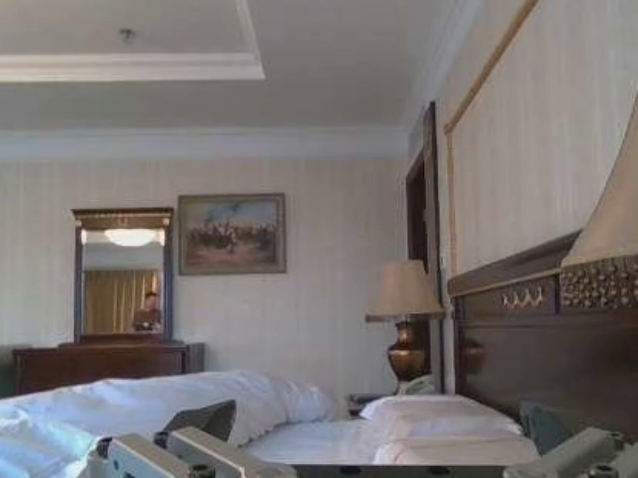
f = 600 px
Q1. Along the viewing direction, how far away is the point at [371, 140] in m?
A1. Roughly 4.42 m.

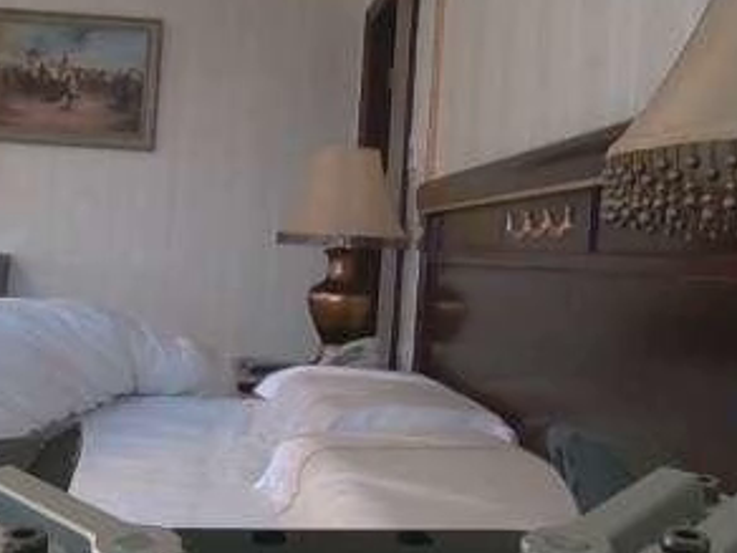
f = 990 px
Q2. Along the viewing direction, how far away is the point at [642, 59] in m?
A2. Roughly 1.51 m.

